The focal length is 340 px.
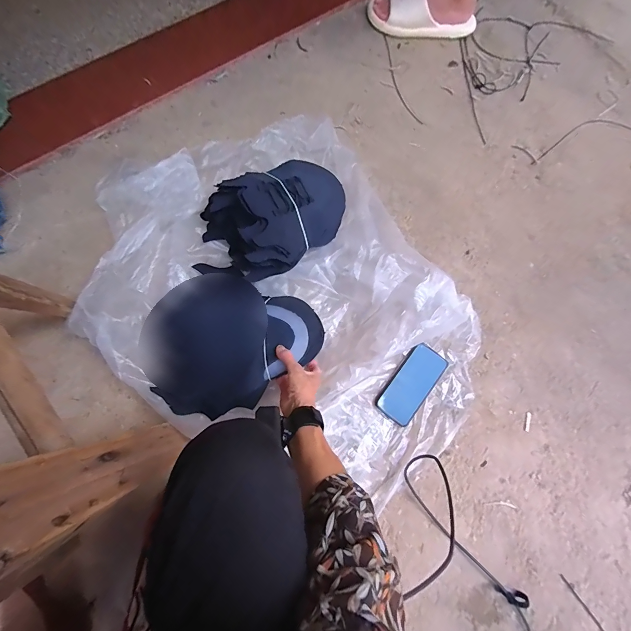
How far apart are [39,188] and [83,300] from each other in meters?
0.33

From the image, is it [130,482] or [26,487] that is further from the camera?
[130,482]

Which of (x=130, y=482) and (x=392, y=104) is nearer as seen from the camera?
(x=130, y=482)

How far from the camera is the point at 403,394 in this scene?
662 mm

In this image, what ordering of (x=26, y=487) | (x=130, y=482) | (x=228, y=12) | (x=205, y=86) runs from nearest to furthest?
(x=26, y=487), (x=130, y=482), (x=205, y=86), (x=228, y=12)

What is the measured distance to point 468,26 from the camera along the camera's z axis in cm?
88.9

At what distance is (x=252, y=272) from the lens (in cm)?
66.7

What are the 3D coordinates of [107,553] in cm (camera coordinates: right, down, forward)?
(-36.1, 41.3, 58.3)

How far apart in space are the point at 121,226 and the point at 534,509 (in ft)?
3.17

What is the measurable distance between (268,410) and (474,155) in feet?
2.56

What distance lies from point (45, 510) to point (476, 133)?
1.04 meters

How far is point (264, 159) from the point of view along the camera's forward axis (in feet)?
2.44

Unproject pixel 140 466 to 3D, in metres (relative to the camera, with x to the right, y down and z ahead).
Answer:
(-0.218, 0.188, 0.419)

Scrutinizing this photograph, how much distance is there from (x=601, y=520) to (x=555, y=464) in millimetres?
115

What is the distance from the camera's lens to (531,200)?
79.8 centimetres

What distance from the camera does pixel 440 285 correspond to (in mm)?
623

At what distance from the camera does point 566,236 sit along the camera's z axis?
2.538 feet

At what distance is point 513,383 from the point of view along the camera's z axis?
678 mm

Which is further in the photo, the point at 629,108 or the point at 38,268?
the point at 629,108

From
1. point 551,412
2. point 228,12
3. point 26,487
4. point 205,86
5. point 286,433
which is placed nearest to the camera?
point 26,487

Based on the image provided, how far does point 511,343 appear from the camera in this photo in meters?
0.70

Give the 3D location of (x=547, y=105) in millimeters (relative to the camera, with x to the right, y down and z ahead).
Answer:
(597, -541, 864)

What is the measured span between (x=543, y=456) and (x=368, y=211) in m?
0.59
